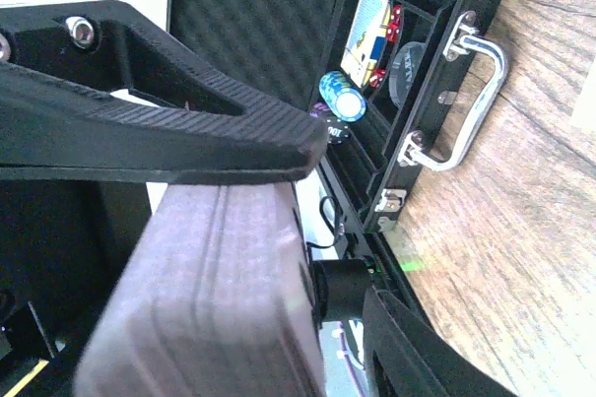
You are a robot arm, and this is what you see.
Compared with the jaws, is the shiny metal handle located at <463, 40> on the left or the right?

right

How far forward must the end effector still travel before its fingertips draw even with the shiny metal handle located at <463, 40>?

212 millimetres

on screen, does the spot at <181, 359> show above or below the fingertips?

below

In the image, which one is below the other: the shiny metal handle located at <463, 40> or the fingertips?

the fingertips

